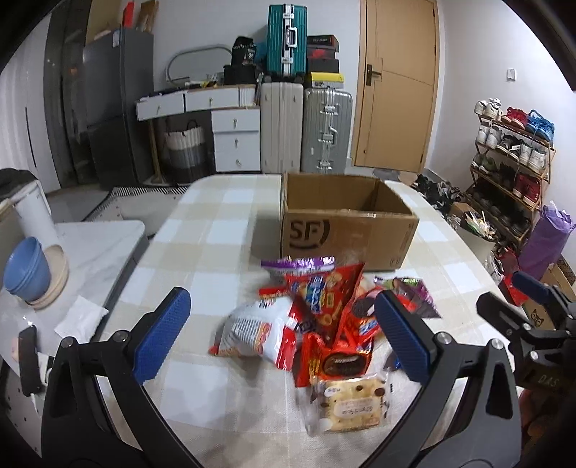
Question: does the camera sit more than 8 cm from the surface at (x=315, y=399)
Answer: yep

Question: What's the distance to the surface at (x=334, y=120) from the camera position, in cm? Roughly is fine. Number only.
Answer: 151

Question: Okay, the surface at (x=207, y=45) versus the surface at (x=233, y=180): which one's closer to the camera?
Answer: surface at (x=233, y=180)

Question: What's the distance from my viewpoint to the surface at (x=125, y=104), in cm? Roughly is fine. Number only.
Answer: 128

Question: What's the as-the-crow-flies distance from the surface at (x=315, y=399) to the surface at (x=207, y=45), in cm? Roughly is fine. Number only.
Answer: 240

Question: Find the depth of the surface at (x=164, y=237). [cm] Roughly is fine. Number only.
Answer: 39

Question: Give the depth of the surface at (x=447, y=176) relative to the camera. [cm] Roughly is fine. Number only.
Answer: 205

